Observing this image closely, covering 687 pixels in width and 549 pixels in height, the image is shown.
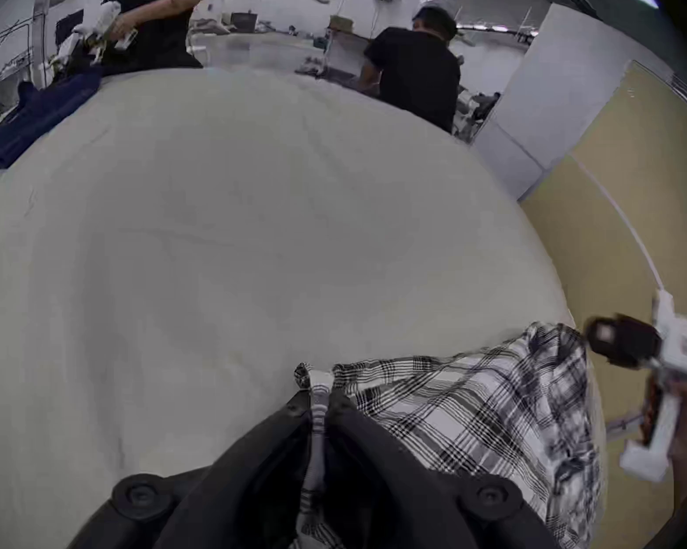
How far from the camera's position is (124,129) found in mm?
229

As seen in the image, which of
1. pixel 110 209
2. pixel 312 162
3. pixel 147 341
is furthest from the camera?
pixel 312 162

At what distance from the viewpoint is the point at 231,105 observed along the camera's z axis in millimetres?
340

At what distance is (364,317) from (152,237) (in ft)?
0.61

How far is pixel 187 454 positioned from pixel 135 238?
0.552 feet

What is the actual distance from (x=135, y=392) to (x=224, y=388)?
0.190 ft

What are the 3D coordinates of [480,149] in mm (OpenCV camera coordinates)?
(1013, -907, 1506)

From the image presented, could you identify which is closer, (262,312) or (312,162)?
(262,312)

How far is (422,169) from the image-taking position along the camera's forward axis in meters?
0.41

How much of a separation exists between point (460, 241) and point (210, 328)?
0.31 meters

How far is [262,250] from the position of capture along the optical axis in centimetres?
19.5

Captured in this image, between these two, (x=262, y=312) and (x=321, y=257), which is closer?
(x=262, y=312)

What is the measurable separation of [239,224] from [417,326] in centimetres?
17.9

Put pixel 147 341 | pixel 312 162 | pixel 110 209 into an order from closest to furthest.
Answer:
pixel 147 341 → pixel 110 209 → pixel 312 162

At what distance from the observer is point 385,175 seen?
0.34 m

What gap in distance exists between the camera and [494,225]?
0.41m

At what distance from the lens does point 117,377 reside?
9.9 cm

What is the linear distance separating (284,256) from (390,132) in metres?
0.43

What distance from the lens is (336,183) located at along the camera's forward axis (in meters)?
0.29

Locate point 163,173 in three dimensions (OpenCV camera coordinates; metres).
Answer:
(-0.189, -0.112, 0.205)

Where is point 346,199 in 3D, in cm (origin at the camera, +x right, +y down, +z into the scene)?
(0.4, -8.4, 27.3)

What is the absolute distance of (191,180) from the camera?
21.2cm

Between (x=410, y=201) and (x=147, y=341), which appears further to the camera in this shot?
(x=410, y=201)
